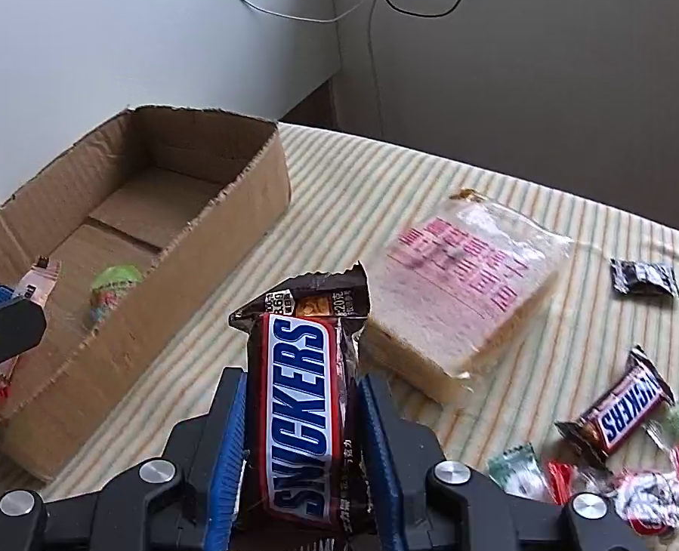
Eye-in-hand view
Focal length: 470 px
<question>For my depth test, please say which of the point at 171,404 and the point at 339,166 is the farther object.</question>
<answer>point at 339,166</answer>
<question>Tell me the distance between the camera and the point at 529,166. (in inches) Digits only.</question>
<answer>28.7</answer>
<question>What is the distance between the camera and the point at 192,96, in inches? Digits only.</question>
<answer>20.4</answer>
<question>Does the point at 215,150 lie farther from the camera than the point at 203,404? (Y/N)</question>
<answer>Y</answer>
<question>The point at 483,254 is how far from the camera, in inches? Digits only.</question>
<answer>9.2</answer>
<question>How much is the distance from the point at 171,404 to the point at 483,254, in inches? Digits only.</question>
<answer>7.2</answer>
<question>need distance the point at 529,166 to the point at 339,166
(in inches) Digits only.</question>
<answer>19.5</answer>
<question>What is the true 3D distance from the point at 203,404 to the point at 215,150, in inches? Digits only.</question>
<answer>8.0</answer>
